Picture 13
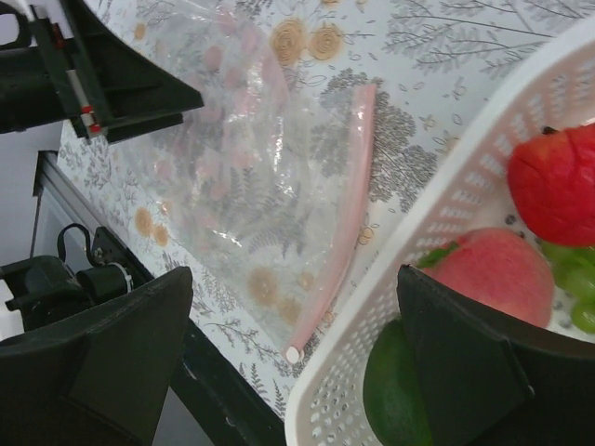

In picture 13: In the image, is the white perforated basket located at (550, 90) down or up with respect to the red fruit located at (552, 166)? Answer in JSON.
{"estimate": "up"}

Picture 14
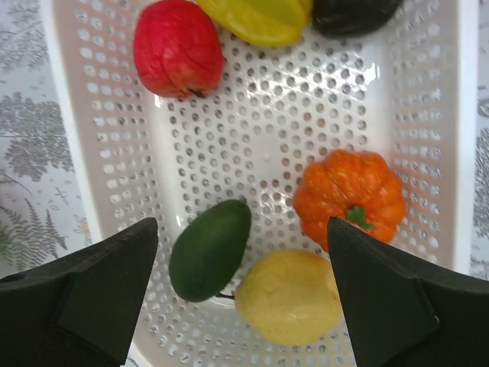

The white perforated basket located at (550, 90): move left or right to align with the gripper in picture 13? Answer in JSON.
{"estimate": "left"}

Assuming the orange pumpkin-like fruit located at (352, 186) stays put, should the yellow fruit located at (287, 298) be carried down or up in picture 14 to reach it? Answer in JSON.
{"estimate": "up"}

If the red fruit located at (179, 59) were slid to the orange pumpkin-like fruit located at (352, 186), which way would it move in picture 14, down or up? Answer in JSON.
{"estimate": "down"}

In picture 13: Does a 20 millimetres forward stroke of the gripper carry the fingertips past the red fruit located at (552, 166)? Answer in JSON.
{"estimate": false}

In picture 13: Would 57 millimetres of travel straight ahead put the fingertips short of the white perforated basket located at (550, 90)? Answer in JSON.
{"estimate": true}

